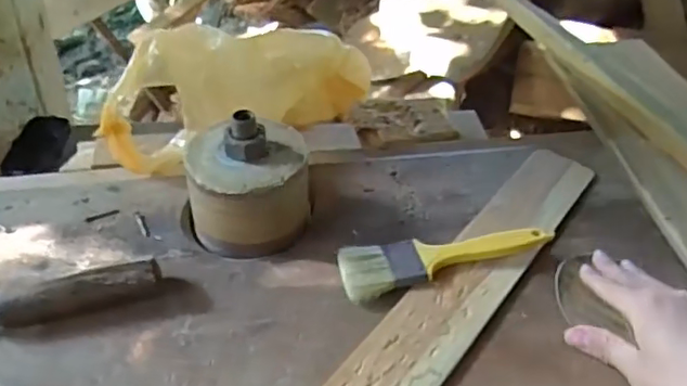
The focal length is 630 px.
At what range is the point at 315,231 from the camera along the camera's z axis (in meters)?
0.554

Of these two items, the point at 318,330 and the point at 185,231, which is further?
the point at 185,231

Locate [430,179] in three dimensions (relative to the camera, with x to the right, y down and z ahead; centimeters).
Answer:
(8.5, -1.3, 61.3)

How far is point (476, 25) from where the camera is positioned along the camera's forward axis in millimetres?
1840

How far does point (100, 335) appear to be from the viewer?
1.519 feet

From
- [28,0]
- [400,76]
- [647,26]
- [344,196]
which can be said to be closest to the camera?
[344,196]

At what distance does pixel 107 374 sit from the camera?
438 millimetres

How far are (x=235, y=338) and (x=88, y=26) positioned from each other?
164.3 cm

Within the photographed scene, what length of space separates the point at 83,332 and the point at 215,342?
9.8 centimetres

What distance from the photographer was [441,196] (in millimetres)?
593

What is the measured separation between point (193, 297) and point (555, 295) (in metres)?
0.287

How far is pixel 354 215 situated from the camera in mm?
568

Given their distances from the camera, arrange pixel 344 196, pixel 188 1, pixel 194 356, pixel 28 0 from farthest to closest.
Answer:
1. pixel 188 1
2. pixel 28 0
3. pixel 344 196
4. pixel 194 356

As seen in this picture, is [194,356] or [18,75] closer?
[194,356]

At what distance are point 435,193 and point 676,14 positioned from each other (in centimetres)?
212.7

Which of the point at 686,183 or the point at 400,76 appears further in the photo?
the point at 400,76

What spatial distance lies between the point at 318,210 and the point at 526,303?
0.198m

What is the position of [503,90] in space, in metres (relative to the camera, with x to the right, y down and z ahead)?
(0.521, -0.334, 2.040)

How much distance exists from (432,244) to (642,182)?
23.1 cm

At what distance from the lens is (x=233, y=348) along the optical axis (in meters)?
0.459

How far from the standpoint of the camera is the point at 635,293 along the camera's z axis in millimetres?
444

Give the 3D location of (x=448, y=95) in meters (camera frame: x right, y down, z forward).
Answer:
(0.296, -0.274, 1.772)

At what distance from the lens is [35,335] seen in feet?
1.524
